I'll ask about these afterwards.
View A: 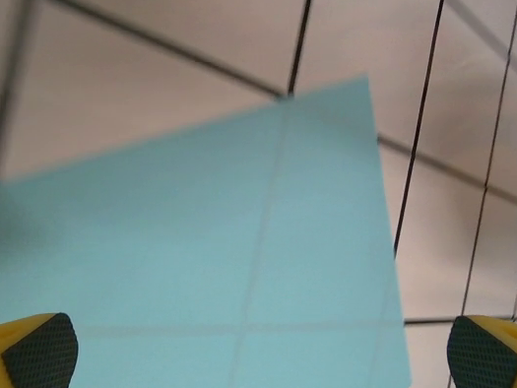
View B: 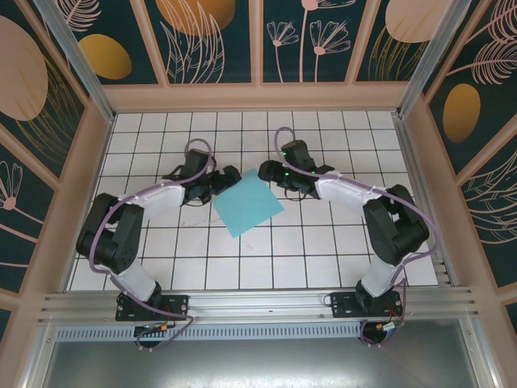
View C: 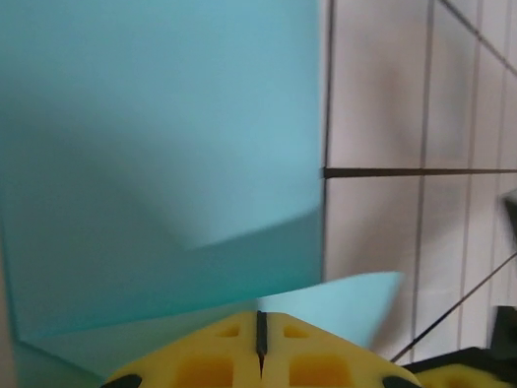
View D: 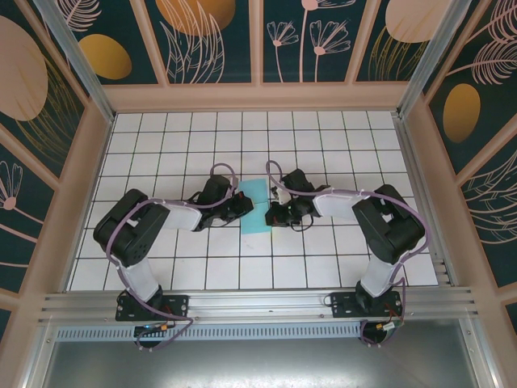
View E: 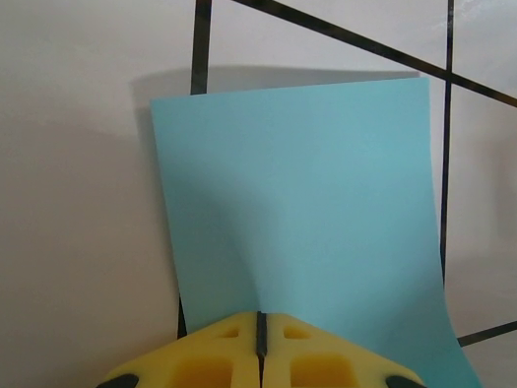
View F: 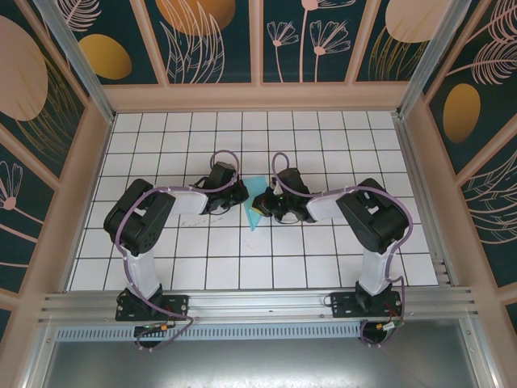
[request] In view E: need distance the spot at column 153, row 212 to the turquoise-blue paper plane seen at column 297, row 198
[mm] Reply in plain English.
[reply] Just about 39 millimeters.
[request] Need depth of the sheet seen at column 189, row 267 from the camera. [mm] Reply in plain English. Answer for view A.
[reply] It's about 148 millimeters away.
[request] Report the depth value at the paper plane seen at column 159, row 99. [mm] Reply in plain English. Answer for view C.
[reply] The camera is 91 millimeters from the paper plane seen at column 159, row 99.
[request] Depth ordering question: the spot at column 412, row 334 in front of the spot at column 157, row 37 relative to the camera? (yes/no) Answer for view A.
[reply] No
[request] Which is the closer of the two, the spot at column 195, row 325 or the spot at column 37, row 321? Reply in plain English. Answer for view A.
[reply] Going with the spot at column 37, row 321.
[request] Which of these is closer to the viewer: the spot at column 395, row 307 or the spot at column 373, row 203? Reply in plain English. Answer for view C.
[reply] It's the spot at column 373, row 203.
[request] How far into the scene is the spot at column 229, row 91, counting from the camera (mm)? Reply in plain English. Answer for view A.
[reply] Looks like 151 millimeters.
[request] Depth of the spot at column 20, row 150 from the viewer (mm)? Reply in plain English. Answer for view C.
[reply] Close to 70 millimeters.
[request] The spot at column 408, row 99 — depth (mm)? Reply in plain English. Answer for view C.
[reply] Somewhere near 197 millimeters.
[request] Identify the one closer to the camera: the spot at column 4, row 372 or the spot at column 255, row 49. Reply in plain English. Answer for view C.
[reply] It's the spot at column 4, row 372.
